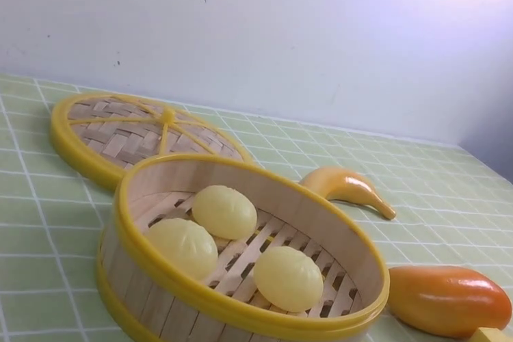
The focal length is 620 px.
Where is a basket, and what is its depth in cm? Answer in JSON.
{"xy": [216, 306], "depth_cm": 37.3}
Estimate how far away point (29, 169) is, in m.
0.54
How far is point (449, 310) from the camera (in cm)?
52.6
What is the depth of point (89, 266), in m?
0.46
